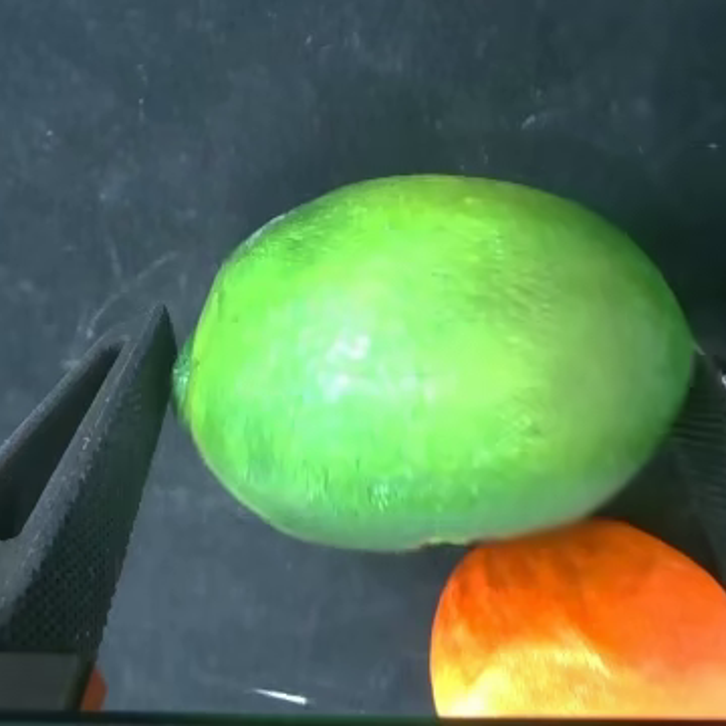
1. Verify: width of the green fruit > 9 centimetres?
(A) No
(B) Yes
(A) No
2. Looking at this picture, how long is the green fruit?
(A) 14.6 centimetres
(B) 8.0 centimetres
(B) 8.0 centimetres
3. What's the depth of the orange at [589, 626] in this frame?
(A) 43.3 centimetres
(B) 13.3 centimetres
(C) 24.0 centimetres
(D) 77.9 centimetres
(B) 13.3 centimetres
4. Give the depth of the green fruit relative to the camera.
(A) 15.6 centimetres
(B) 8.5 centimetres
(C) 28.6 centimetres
(B) 8.5 centimetres
